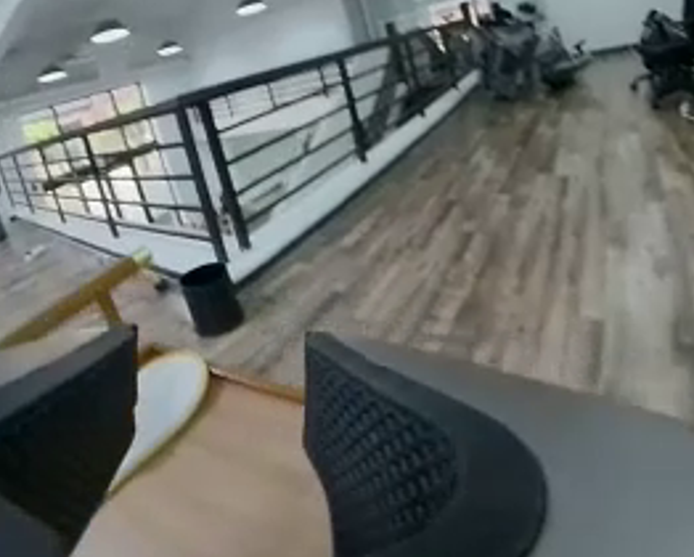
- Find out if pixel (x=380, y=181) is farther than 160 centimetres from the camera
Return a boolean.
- true
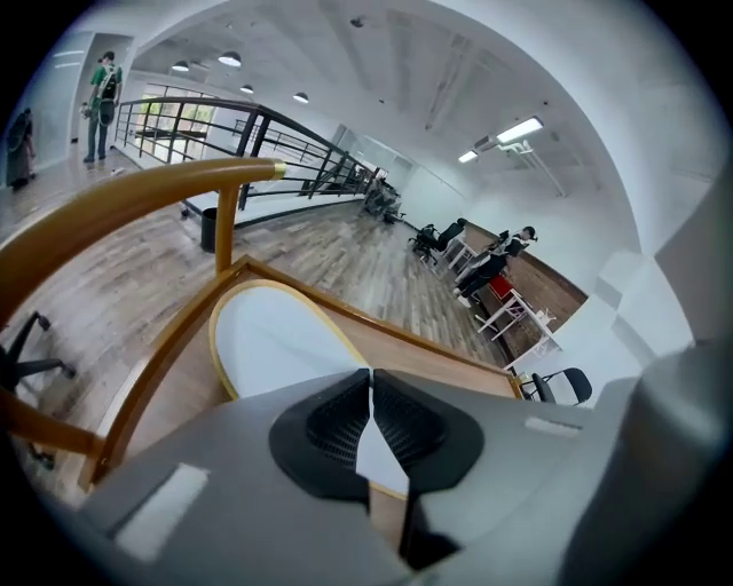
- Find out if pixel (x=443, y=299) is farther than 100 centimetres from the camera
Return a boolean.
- true
